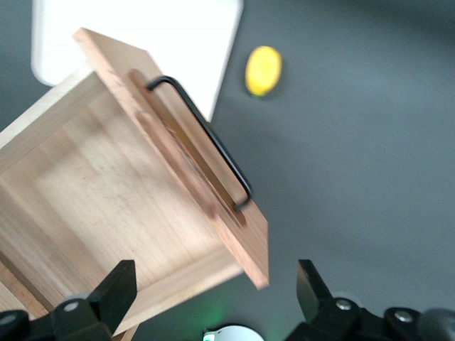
> i wonder if the yellow lemon at (263, 71) is wider than 10 centimeters
(yes/no)
no
> Tell me which of the handle at (163, 78) and the yellow lemon at (263, 71) sits nearer to the lens. Tell me briefly.
Closer: the handle
> How far are the handle at (163, 78) and the yellow lemon at (263, 71) from each other? Tell me briefly.
roughly 25 centimeters
